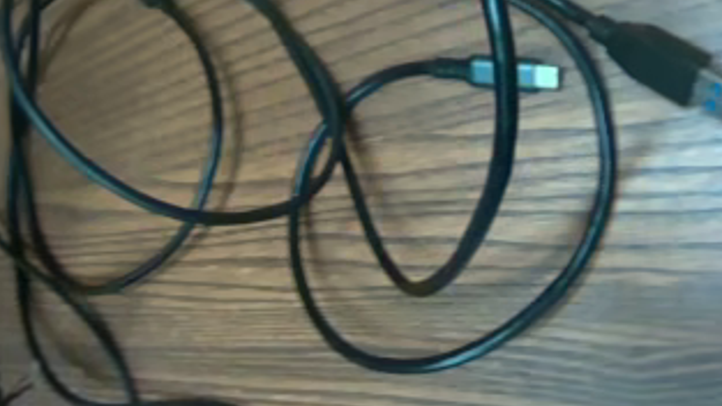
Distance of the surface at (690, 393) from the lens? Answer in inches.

The camera is 8.5 inches from the surface at (690, 393).

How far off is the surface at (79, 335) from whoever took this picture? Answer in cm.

Its depth is about 35.5 centimeters.

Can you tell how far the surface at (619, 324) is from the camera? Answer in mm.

Depth: 227 millimeters.

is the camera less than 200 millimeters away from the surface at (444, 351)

no

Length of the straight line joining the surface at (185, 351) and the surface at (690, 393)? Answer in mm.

It comes to 196 millimeters.

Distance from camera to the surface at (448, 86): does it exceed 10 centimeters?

yes

